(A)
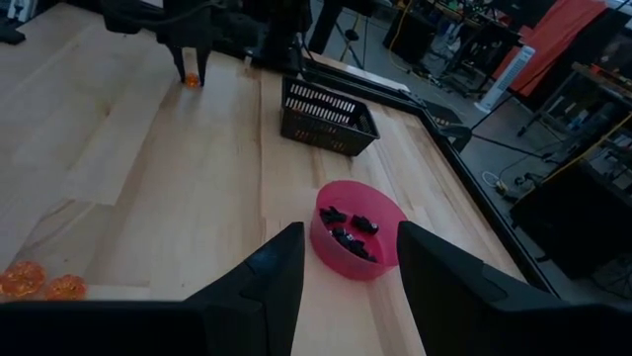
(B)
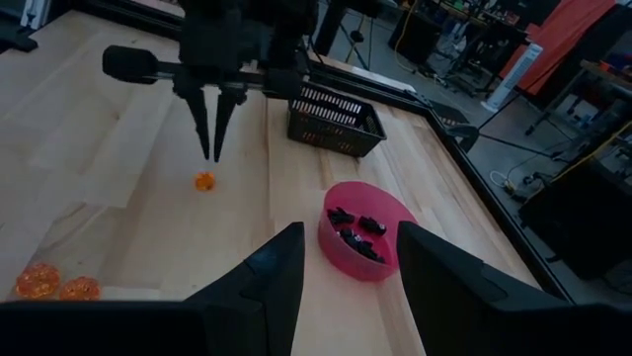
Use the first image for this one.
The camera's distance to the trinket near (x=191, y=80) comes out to 49.2 centimetres.
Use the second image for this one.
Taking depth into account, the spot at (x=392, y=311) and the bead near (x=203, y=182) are 24.4 centimetres apart.
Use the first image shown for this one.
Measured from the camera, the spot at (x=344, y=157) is 51.4 centimetres away.
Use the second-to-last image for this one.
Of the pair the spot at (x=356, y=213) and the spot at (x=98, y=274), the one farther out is the spot at (x=356, y=213).
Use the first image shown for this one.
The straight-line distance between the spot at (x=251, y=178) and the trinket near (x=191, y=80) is 21.1 centimetres.
